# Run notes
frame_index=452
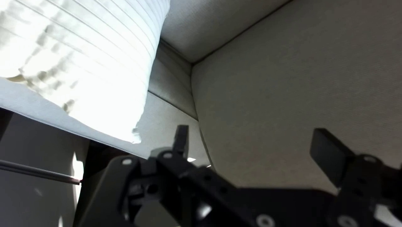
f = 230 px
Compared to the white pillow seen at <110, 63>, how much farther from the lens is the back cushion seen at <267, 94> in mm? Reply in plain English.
Depth difference is 138mm.
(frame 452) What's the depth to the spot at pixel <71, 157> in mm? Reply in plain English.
Depth: 1157mm.
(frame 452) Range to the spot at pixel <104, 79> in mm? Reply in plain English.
252mm from the camera.
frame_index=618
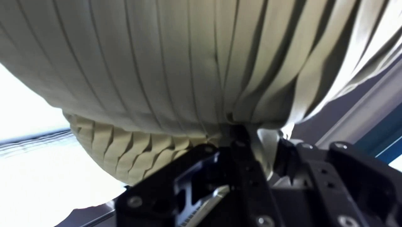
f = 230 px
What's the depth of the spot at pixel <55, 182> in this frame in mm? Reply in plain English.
I'd estimate 704mm.
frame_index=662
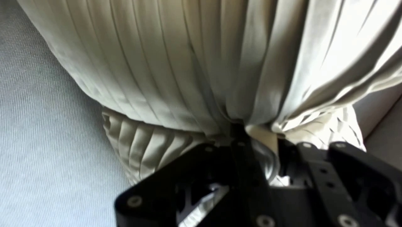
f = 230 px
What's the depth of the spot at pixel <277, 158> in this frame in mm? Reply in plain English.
Its depth is about 120mm.
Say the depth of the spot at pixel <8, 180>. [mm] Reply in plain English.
239mm.
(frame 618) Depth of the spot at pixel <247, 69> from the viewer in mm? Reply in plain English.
111mm or so.
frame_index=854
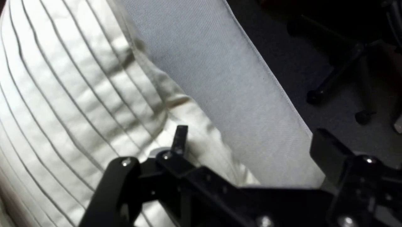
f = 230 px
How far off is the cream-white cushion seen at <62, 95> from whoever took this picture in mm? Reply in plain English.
It's roughly 160mm from the lens.
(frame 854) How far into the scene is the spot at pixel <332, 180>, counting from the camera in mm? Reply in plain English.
That's 133mm.
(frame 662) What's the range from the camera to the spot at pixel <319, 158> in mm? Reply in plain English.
The spot at pixel <319, 158> sits about 112mm away.
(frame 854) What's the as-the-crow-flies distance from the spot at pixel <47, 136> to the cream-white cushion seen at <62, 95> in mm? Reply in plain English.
Roughly 30mm.
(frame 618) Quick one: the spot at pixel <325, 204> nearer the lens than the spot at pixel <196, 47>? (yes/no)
yes
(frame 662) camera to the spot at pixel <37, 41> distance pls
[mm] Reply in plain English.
Around 216mm.
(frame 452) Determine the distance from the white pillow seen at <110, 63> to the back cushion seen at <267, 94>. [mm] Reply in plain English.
About 252mm apart.
